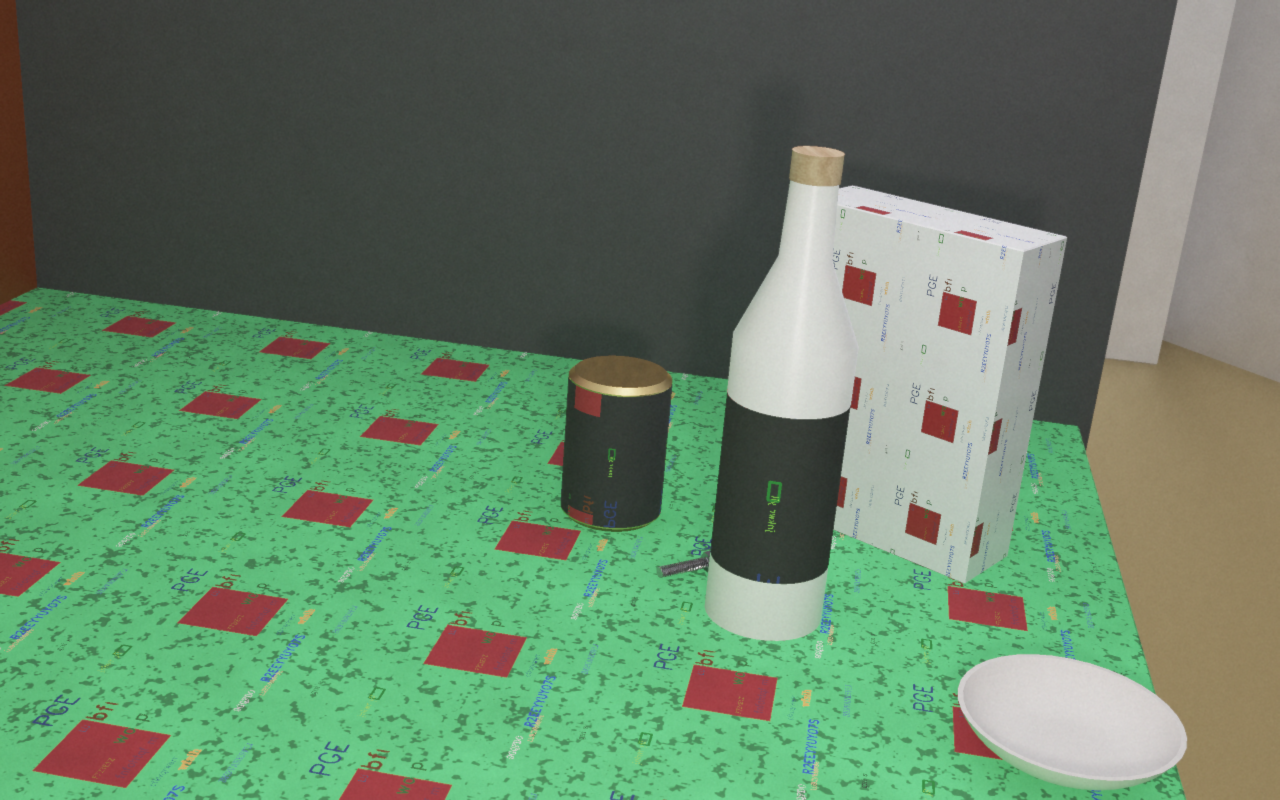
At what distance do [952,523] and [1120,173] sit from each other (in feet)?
1.34

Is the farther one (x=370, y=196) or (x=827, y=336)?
(x=370, y=196)

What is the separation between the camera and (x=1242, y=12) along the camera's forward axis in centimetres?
341.5

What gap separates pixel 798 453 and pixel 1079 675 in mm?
211

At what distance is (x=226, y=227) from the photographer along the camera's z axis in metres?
1.39

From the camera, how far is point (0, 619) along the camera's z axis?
859mm

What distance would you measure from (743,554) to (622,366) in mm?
201

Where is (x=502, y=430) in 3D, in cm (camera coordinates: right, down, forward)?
(-11.3, 2.5, 119.1)

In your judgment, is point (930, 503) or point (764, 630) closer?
point (764, 630)

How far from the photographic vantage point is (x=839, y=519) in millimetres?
1056

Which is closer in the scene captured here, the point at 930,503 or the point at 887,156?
the point at 930,503

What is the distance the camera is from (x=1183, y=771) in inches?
75.19

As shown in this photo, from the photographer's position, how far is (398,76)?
1.30 metres

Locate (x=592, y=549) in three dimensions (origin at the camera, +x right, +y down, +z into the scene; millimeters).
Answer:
(-33, 104, 1003)

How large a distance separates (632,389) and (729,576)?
160 mm

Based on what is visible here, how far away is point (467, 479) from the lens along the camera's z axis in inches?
43.15

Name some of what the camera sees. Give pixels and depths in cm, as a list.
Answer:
- bottle (785,424): 85.3 cm
- bolt (684,566): 97.2 cm

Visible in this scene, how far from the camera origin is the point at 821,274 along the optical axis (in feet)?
2.77
